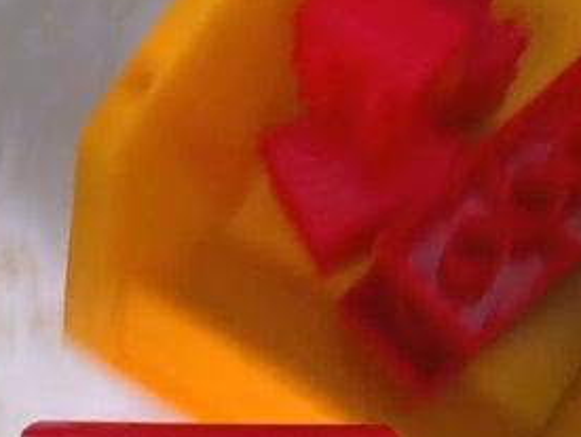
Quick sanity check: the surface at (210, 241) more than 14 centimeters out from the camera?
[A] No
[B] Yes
B

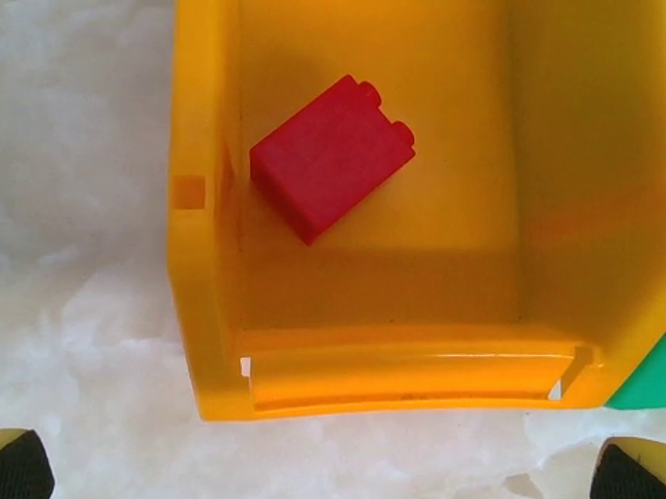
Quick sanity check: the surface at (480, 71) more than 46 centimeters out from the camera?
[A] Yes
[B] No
B

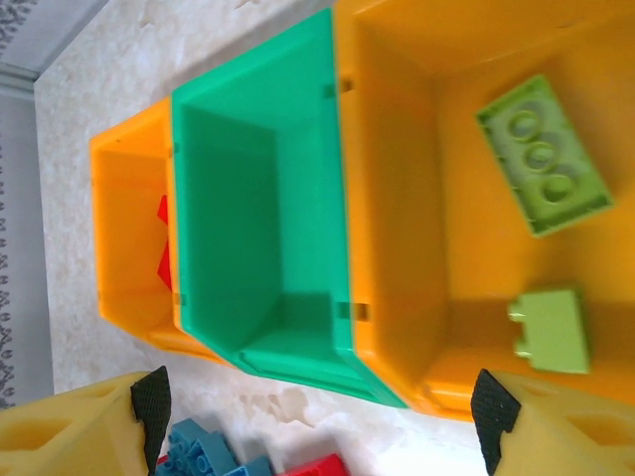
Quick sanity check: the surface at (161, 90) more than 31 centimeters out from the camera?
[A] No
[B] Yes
B

